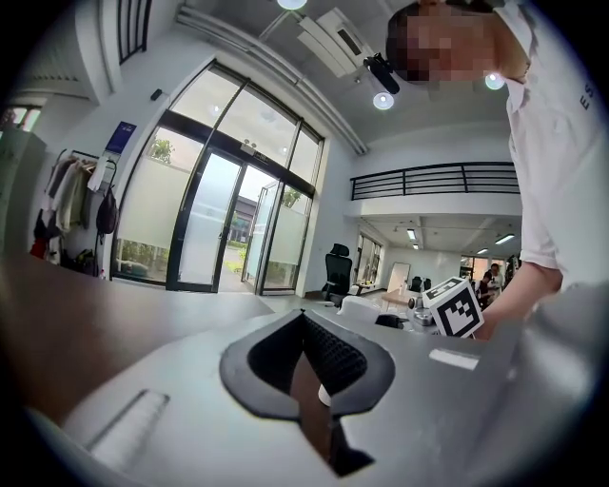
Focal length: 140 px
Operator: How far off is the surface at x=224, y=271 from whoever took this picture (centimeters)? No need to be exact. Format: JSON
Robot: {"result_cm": 255}
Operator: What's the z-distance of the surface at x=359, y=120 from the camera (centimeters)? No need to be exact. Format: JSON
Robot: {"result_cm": 346}
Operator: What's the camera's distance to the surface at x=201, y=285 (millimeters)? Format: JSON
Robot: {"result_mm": 1979}
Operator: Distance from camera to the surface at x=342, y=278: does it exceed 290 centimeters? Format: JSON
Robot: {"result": false}
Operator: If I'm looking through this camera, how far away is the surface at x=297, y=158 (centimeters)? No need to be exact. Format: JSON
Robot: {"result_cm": 315}
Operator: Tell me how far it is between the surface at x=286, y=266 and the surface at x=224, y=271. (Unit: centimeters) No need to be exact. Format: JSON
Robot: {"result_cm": 130}
